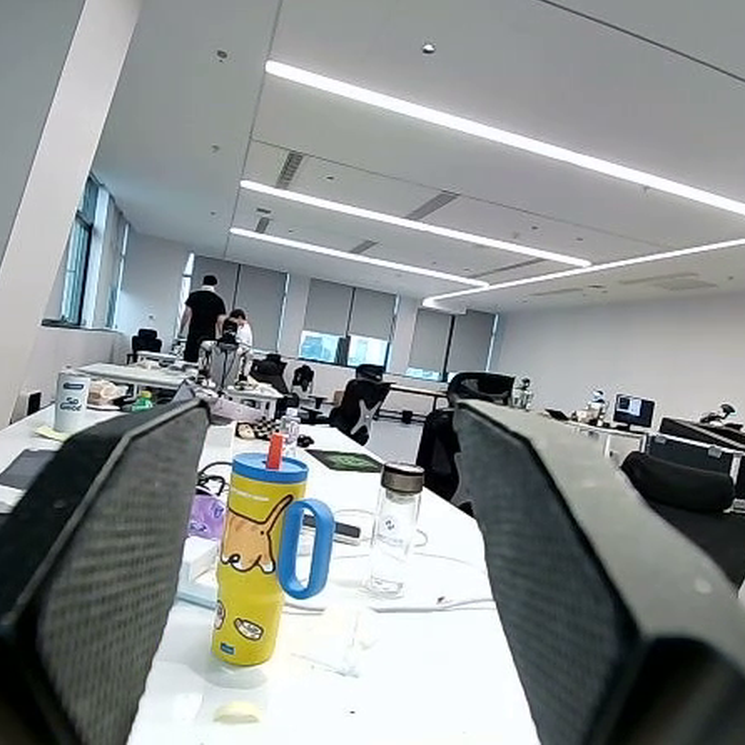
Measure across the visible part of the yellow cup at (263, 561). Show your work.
Actual size ≈ 11.7 cm
Edges: (219, 555), (328, 571)
Size in the image = √((328 - 219)² + (571 - 555)²) = 110 px
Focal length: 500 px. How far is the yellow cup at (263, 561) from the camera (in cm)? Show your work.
Distance from the camera = focal length × actual size / size in the image = 500 × 11.7 / 110 = 53.2 cm
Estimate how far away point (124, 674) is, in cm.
6.8
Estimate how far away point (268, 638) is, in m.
0.532
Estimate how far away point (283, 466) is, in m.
0.534
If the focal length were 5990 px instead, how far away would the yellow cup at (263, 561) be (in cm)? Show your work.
Distance from the camera = focal length × actual size / size in the image = 5990 × 11.7 / 110 = 637.1 cm
